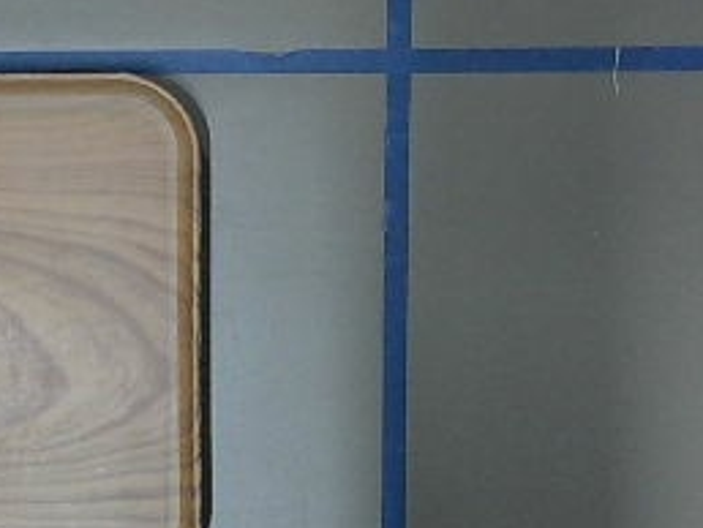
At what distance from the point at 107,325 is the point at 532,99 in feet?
0.65

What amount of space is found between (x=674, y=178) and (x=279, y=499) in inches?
8.27

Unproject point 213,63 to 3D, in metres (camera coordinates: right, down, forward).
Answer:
(-0.056, -0.082, 0.512)

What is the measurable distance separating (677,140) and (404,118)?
110 mm

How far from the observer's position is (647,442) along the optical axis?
0.54 m

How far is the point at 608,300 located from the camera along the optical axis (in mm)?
534

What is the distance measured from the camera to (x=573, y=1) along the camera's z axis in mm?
517

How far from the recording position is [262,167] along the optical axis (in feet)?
1.70

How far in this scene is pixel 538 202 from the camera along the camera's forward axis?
52.7 cm

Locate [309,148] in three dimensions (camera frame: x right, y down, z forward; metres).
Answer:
(-0.017, -0.048, 0.518)

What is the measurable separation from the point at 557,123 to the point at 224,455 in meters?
0.20

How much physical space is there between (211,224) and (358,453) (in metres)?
0.11

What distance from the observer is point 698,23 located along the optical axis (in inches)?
20.50

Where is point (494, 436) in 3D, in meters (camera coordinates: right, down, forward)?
(0.059, 0.072, 0.538)

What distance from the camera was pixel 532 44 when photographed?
0.52 m

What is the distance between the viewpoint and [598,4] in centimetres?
51.8

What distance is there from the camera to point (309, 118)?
51.7 centimetres

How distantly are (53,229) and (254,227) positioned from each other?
0.08 m
